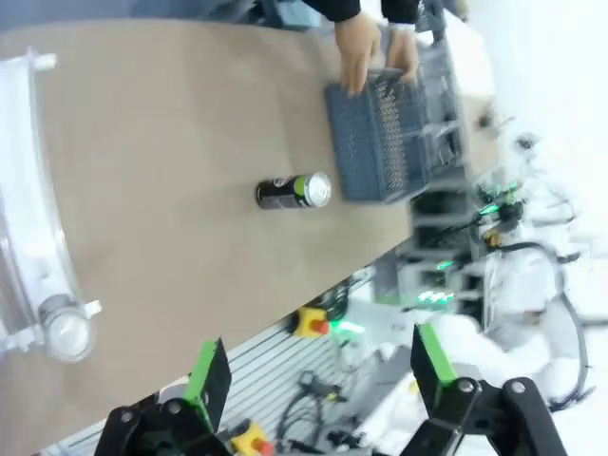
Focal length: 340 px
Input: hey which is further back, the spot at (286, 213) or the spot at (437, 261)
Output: spot at (437, 261)
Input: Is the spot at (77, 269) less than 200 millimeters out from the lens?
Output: no
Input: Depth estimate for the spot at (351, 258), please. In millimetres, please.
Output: 860
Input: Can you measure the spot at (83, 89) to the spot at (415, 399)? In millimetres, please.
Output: 1358
